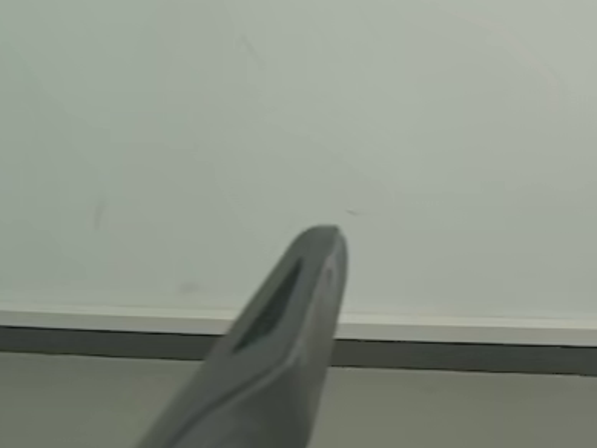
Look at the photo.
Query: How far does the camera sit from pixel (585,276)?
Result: 0.717 m
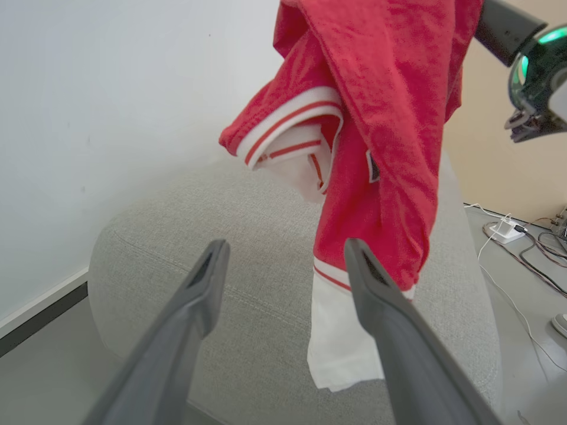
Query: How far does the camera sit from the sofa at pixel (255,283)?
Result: 0.329 m
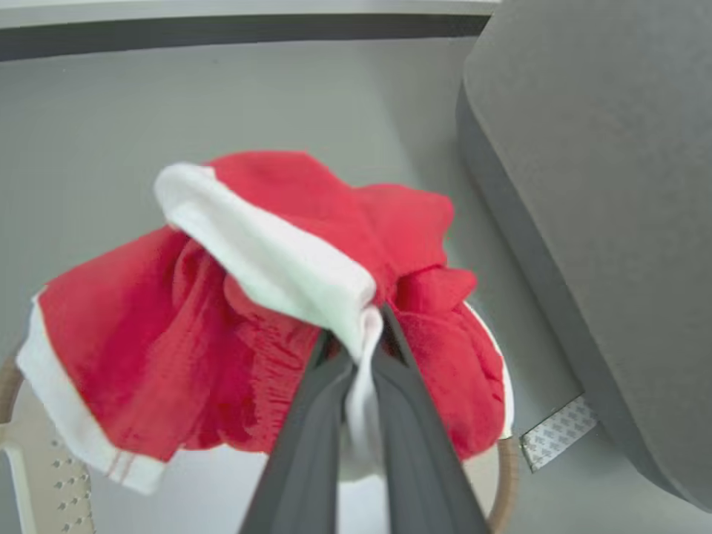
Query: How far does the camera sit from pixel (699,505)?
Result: 0.313 m
